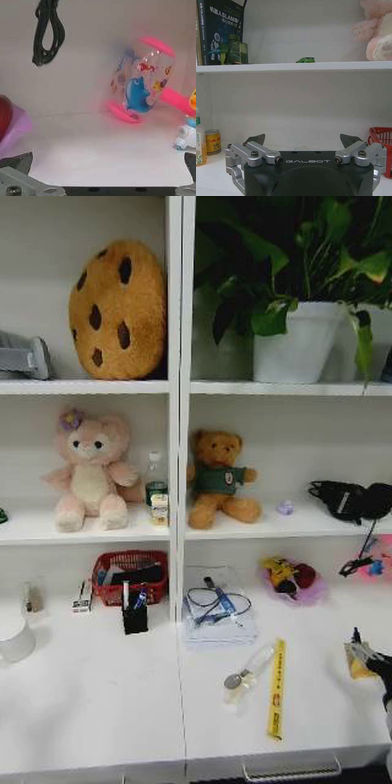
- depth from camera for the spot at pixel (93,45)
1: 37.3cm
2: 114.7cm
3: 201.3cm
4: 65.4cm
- 4
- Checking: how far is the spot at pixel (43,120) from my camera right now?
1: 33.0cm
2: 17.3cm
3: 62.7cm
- 3
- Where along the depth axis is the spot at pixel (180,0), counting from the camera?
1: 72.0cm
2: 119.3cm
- 1
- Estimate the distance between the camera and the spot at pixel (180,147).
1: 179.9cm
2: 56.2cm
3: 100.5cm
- 2
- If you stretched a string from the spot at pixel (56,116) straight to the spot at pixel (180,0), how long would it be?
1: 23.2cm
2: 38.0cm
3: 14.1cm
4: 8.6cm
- 2
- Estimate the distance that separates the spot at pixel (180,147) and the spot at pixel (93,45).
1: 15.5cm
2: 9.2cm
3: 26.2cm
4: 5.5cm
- 3
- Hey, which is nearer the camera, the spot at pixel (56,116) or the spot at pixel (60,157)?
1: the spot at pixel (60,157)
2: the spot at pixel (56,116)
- 1
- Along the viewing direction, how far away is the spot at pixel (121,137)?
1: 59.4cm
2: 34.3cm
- 1
